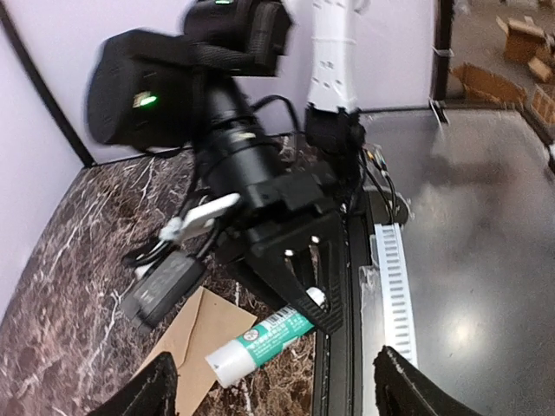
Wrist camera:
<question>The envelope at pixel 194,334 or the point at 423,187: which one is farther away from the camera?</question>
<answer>point at 423,187</answer>
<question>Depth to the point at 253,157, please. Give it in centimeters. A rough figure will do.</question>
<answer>19</answer>
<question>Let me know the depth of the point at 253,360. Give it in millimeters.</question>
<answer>160</answer>
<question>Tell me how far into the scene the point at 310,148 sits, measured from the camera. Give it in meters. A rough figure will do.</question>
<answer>0.60</answer>
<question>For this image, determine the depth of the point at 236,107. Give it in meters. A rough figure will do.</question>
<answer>0.20</answer>
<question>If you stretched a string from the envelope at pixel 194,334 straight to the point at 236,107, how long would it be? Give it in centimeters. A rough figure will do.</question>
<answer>32</answer>
